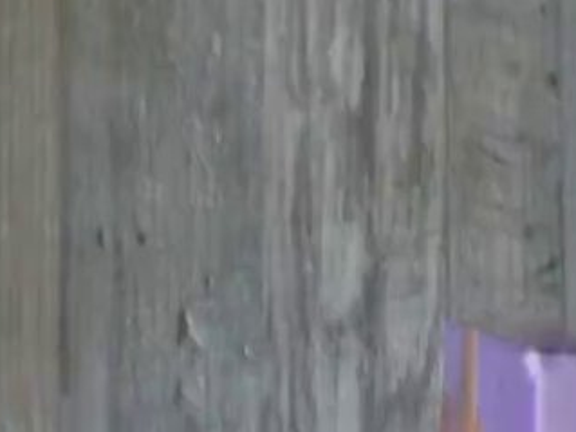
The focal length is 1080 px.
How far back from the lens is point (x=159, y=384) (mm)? 444 mm.
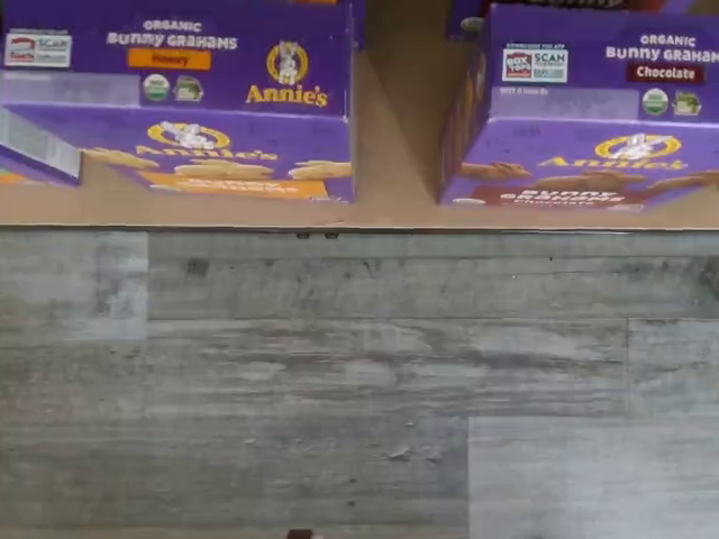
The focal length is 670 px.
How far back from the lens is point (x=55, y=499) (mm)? 517 mm.
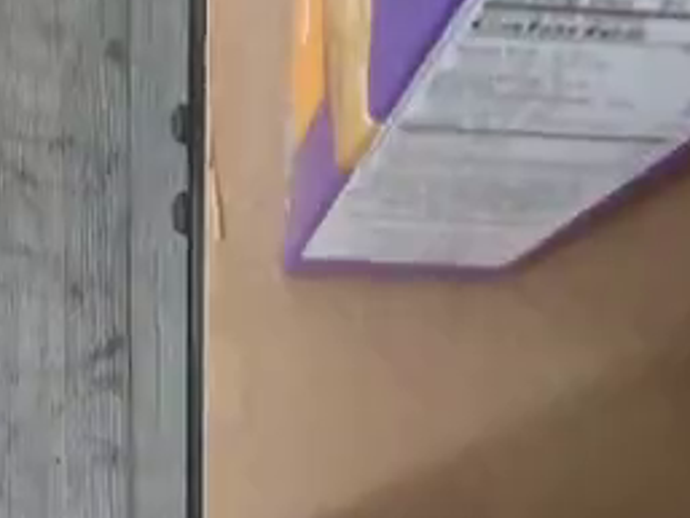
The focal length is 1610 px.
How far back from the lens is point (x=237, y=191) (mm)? 345 mm.
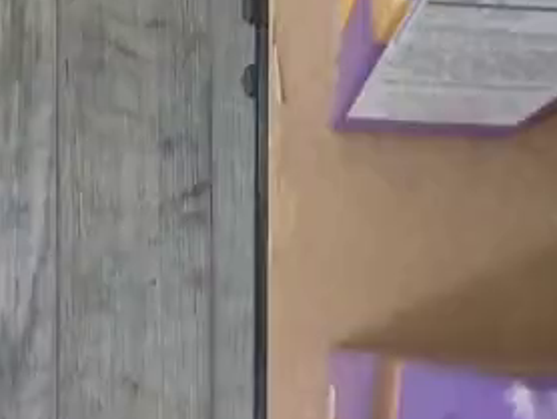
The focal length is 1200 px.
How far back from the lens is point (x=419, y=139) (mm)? 314 mm.
